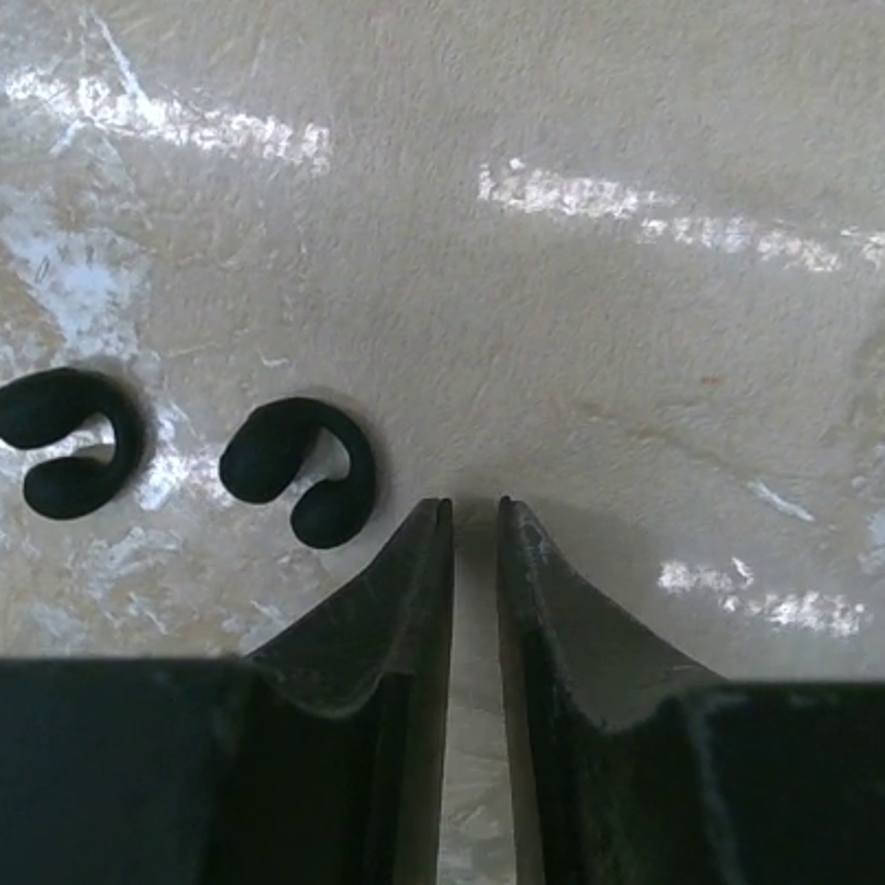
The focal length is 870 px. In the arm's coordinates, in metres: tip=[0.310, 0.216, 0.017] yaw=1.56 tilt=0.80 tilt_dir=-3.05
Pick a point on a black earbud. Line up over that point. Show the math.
Black earbud: at (36, 411)
Spot straight below the gripper: (476, 513)
Error right in the picture ≈ -0.076 m
Error up in the picture ≈ 0.018 m
Picture right, in the arm's axes = (cos(yaw), sin(yaw)) = (cos(1.56), sin(1.56)) = (0.011, 1.000)
Picture up, in the arm's axes = (-sin(yaw), cos(yaw)) = (-1.000, 0.011)
Move = error right × picture right + error up × picture up = -0.076 × (0.011, 1.000) + 0.018 × (-1.000, 0.011) = (-0.019, -0.076) m
New position = tip + move = (0.310, 0.216) + (-0.019, -0.076) = (0.291, 0.140) m
Distance to move = √((-0.019)² + (-0.076)²) = 0.078 m
Lined up to begin with (within 0.02 m)? 0.078 ≥ 0.02, so no
